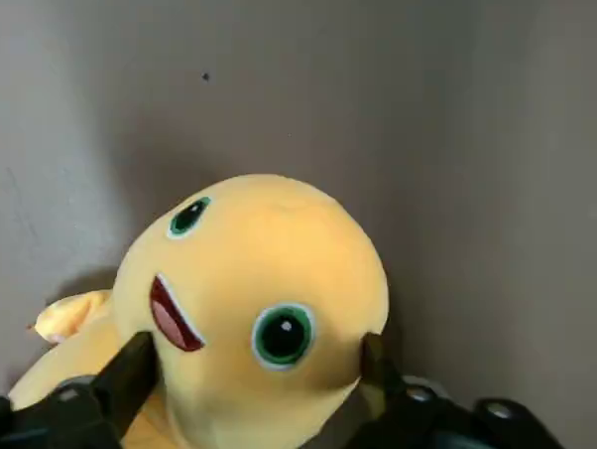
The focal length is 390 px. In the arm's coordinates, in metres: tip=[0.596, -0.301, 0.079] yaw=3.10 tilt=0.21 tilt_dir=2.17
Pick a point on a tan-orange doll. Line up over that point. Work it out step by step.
Tan-orange doll: pixel (256, 286)
Where the gripper would land: (261, 343)
Gap right in the picture ≈ -0.003 m
Gap up in the picture ≈ 0.039 m
Picture right, in the arm's axes = (cos(yaw), sin(yaw)) = (cos(3.10), sin(3.10)) = (-0.999, 0.042)
Picture up, in the arm's axes = (-sin(yaw), cos(yaw)) = (-0.042, -0.999)
Move = gap right × picture right + gap up × picture up = -0.003 × (-0.999, 0.042) + 0.039 × (-0.042, -0.999) = (0.001, -0.039) m
Target = tip + move = (0.596, -0.301) + (0.001, -0.039) = (0.597, -0.340) m
Length of the move = √(0.001² + (-0.039)²) = 0.039 m
Lined up to begin with (within 0.02 m)? 0.039 ≥ 0.02, so no
